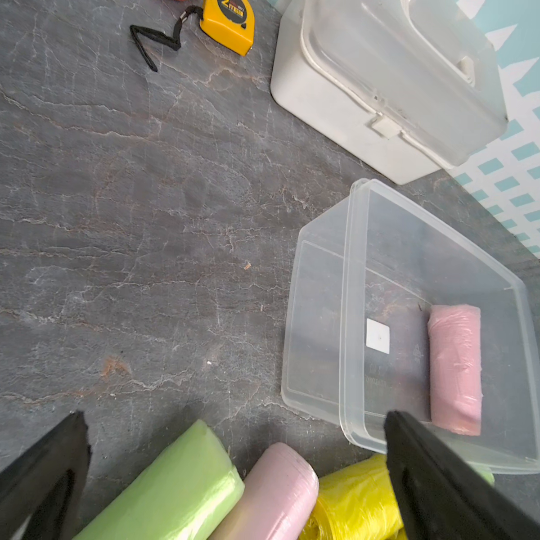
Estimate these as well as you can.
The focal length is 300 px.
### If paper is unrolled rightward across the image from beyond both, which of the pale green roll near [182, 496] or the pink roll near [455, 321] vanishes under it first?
The pale green roll.

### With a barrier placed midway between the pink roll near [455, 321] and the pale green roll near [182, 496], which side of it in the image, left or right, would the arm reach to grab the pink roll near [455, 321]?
Right.

